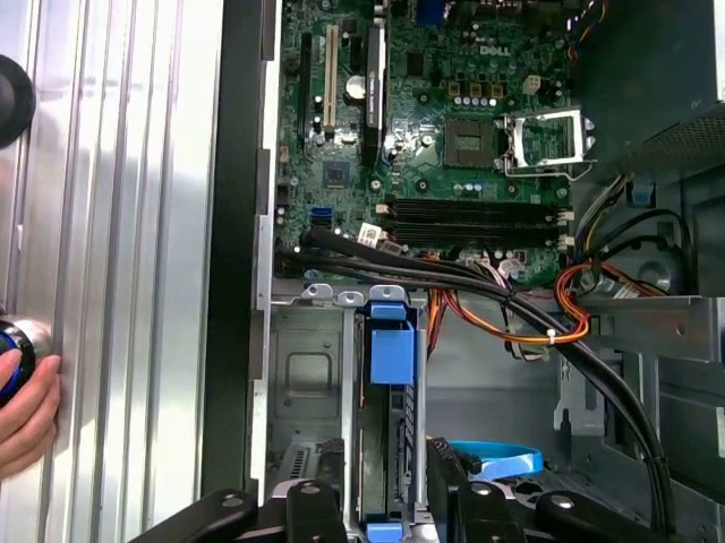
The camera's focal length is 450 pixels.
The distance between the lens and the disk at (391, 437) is 220 millimetres.
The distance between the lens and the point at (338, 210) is 364 millimetres.
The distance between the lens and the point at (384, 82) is 304 millimetres.
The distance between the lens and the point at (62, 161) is 374 millimetres.
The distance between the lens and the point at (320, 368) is 368 millimetres.
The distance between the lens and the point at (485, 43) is 382 millimetres.
